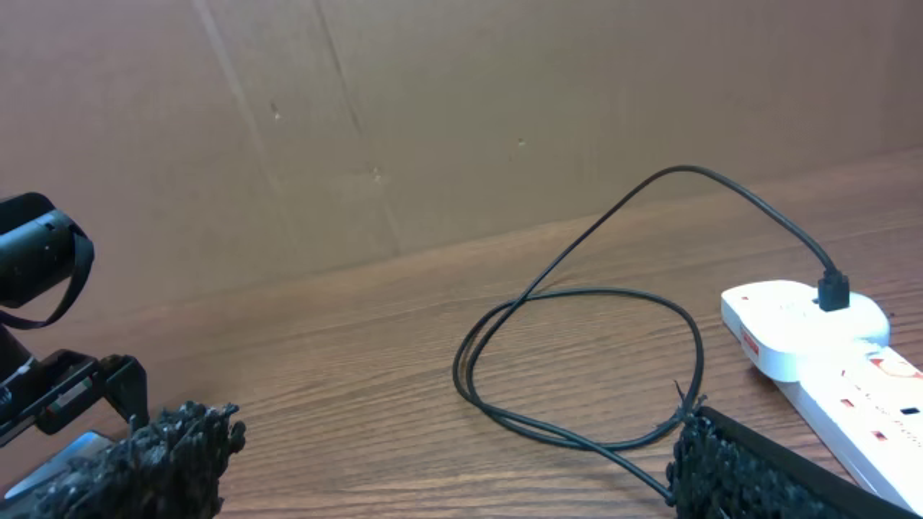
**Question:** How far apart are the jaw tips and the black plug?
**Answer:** Around 10.7 inches

